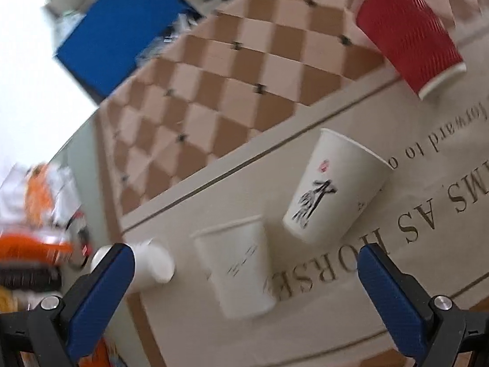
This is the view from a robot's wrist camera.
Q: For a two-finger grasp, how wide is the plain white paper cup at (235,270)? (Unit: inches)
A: 2.4 inches, roughly.
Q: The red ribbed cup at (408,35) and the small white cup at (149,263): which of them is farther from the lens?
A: It's the small white cup.
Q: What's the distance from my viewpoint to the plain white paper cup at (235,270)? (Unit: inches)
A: 9.2 inches.
